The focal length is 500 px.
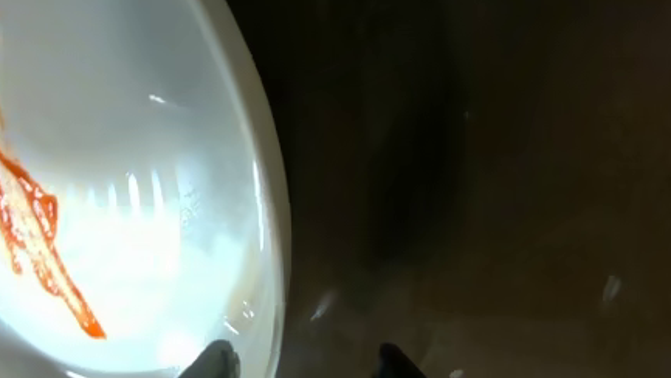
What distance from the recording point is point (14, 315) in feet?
0.534

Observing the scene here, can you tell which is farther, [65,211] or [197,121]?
[65,211]

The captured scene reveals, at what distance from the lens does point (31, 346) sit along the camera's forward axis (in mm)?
166

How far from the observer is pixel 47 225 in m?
0.135

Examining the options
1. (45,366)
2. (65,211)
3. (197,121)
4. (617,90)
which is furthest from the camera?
(45,366)

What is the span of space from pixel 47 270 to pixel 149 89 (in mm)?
76

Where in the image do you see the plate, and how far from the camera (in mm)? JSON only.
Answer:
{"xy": [44, 78], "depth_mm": 112}

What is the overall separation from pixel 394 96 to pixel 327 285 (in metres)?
0.046

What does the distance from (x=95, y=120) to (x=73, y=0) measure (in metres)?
0.026

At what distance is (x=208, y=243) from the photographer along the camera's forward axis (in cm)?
11.6

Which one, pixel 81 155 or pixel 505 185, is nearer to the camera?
pixel 505 185

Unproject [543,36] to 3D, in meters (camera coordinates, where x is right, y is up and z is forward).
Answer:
(0.031, 0.023, 0.078)

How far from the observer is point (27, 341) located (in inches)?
6.55

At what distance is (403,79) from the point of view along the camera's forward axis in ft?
0.289

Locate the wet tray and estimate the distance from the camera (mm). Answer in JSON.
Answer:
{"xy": [554, 138], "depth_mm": 84}

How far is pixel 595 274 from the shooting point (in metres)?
0.090

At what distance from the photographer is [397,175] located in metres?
0.096

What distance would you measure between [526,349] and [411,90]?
0.056 meters

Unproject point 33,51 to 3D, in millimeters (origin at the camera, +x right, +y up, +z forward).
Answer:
(-69, 32, 110)
